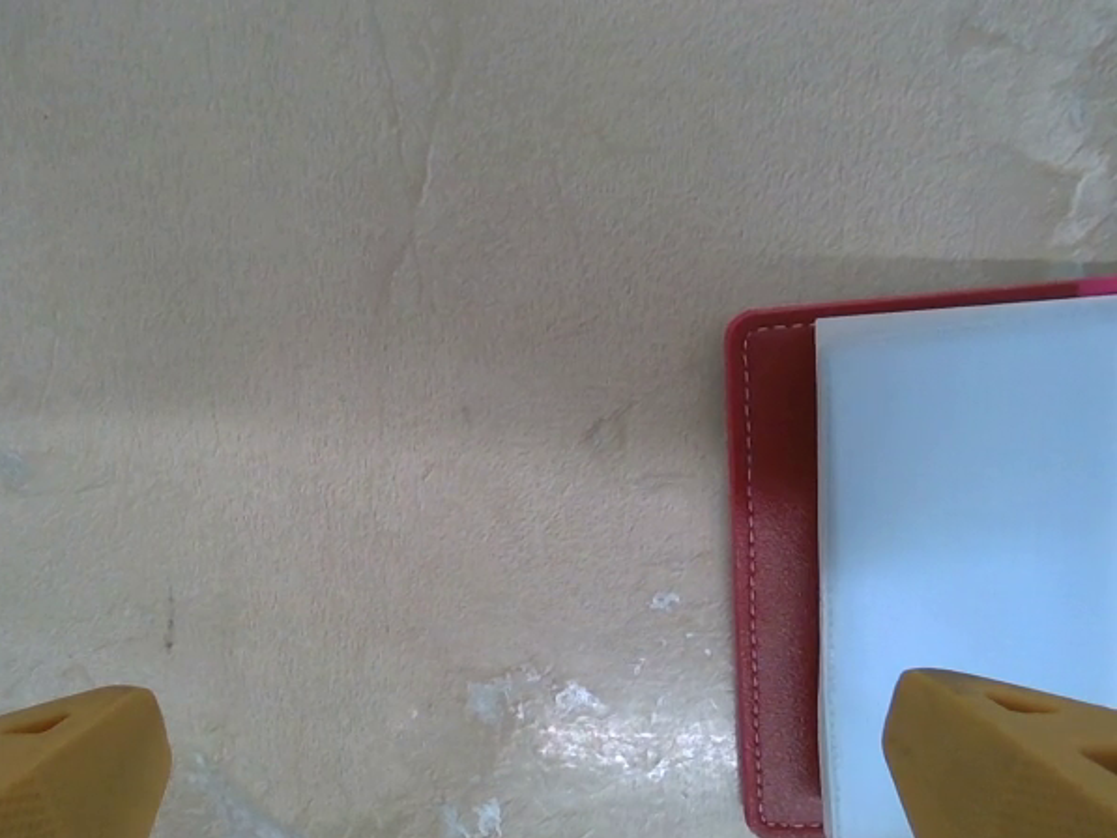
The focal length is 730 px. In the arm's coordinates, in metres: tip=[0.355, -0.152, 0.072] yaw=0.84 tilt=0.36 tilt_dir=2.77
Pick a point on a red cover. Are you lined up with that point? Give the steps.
Red cover: pixel (769, 341)
Going straight down, the gripper lands at: (551, 581)
Offset right in the picture ≈ 0.039 m
Offset up in the picture ≈ 0.049 m
Picture right, in the arm's axes = (cos(yaw), sin(yaw)) = (cos(0.84), sin(0.84)) = (0.667, 0.745)
Picture up, in the arm's axes = (-sin(yaw), cos(yaw)) = (-0.745, 0.667)
Move = offset right × picture right + offset up × picture up = 0.039 × (0.667, 0.745) + 0.049 × (-0.745, 0.667) = (-0.010, 0.062) m
Target = tip + move = (0.355, -0.152) + (-0.010, 0.062) = (0.345, -0.090) m
Length of the move = √((-0.010)² + 0.062²) = 0.063 m
Lined up (within 0.02 m)? 0.063 ≥ 0.02, so no
